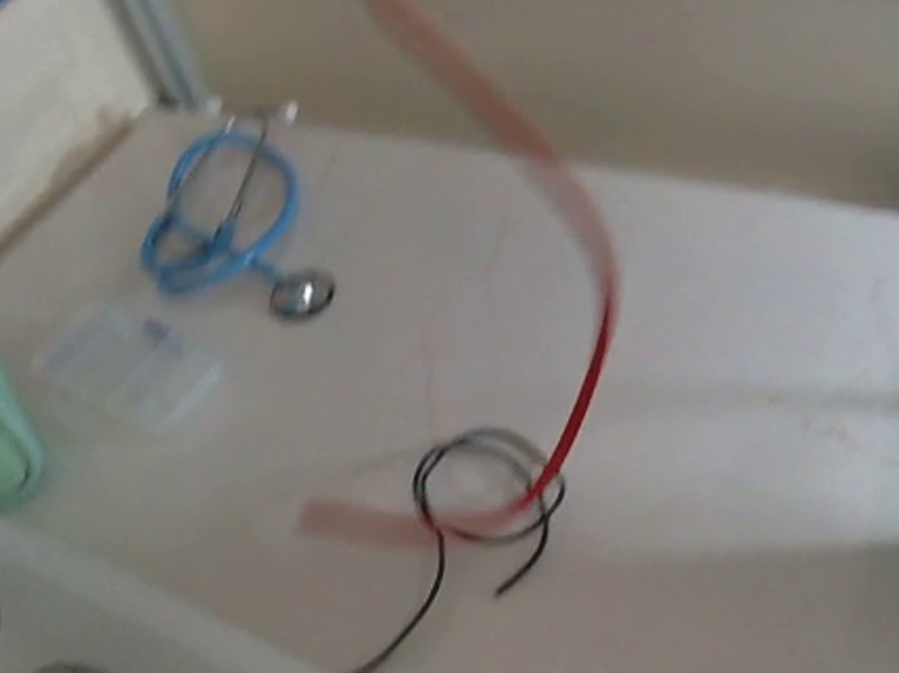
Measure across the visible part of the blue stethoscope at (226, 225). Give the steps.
Physical size ≈ 12.1 cm
Edges: (144, 244), (295, 211)
Size in pixels = √((295 − 144)² + (244 − 211)²) = 155 px
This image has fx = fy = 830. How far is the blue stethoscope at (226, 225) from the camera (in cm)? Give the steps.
Depth = focal length × physical size ÷ size in pixels = 830 × 12.1 ÷ 155 = 64.8 cm
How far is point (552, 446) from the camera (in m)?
0.472
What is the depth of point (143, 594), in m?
0.335
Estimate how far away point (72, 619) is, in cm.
37.0
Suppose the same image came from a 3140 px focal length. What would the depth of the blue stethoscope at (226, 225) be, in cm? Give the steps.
Depth = focal length × physical size ÷ size in pixels = 3140 × 12.1 ÷ 155 = 245.1 cm
